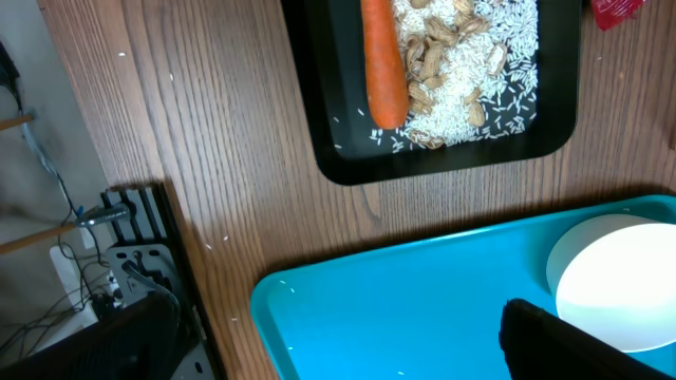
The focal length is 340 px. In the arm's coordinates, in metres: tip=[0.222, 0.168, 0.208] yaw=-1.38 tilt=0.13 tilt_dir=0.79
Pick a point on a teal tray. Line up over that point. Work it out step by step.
Teal tray: pixel (386, 312)
Going straight down, the gripper lands at: (356, 145)
Error right in the image ~ 0.036 m
Error up in the image ~ -0.174 m
Image right, in the arm's axes = (cos(yaw), sin(yaw)) = (cos(-1.38), sin(-1.38)) = (0.190, -0.982)
Image up, in the arm's axes = (-sin(yaw), cos(yaw)) = (0.982, 0.190)
Move = error right * image right + error up * image up = 0.036 * (0.190, -0.982) + (-0.174) * (0.982, 0.190) = (-0.164, -0.068) m
Goal = tip + move = (0.222, 0.168) + (-0.164, -0.068) = (0.058, 0.100) m
Length of the move = sqrt((-0.164)**2 + (-0.068)**2) = 0.178 m
Lined up before the move (within 0.02 m)? 0.178 >= 0.02, so no
